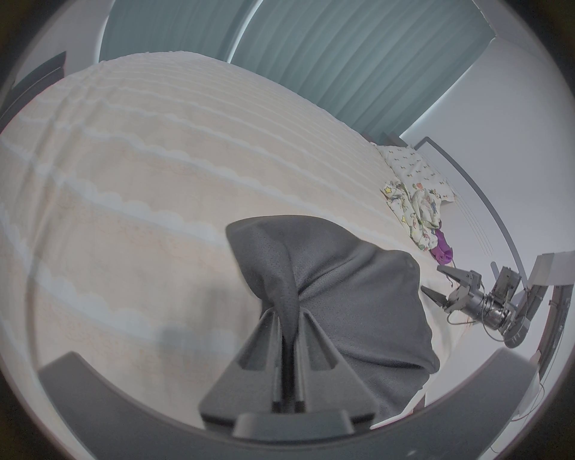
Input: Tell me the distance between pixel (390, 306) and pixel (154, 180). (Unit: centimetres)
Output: Around 30.6 centimetres
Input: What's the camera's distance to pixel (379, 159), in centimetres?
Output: Around 88.1 centimetres
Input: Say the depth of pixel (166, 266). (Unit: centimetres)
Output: Around 8.7 centimetres
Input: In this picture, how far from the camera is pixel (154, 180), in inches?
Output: Around 4.3 inches
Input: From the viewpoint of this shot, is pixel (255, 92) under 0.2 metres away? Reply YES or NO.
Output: NO
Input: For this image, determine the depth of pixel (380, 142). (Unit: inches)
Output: Around 56.8 inches
